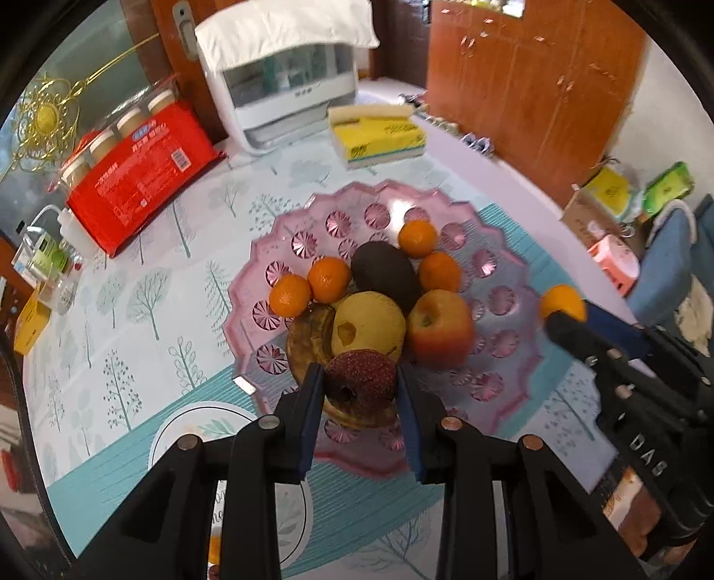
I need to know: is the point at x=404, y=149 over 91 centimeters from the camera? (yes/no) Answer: No
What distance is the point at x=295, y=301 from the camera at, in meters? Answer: The depth is 0.230 meters.
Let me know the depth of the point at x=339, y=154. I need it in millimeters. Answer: The point at x=339, y=154 sits about 398 millimeters away.
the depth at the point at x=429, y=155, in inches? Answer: Looks like 15.9 inches.
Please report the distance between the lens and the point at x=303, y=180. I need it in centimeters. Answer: 38.9 centimeters from the camera.
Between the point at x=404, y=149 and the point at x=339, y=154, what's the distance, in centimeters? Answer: Straight line: 10.5 centimeters.
